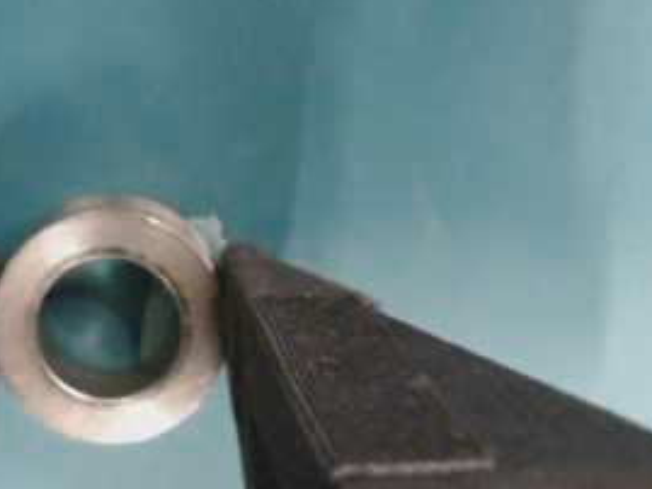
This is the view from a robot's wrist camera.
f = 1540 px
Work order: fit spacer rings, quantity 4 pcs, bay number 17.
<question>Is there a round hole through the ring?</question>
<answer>Yes, the ring has a round hole through its middle.</answer>
<question>If I'm looking through this camera, how far away is the small thick silvery-grey metal washer located at (107, 323)? Answer in cm.</question>
<answer>15.2</answer>
<question>For this image, determine the depth of the point at (1, 456). Answer in cm.</question>
<answer>14.9</answer>
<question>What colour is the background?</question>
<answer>Blue-green.</answer>
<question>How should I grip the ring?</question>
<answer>Close the jaws gently on opposite sides of its outer rim so it doesn't slip or get scratched.</answer>
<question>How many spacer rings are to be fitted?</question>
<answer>The work order calls for 4 spacer rings.</answer>
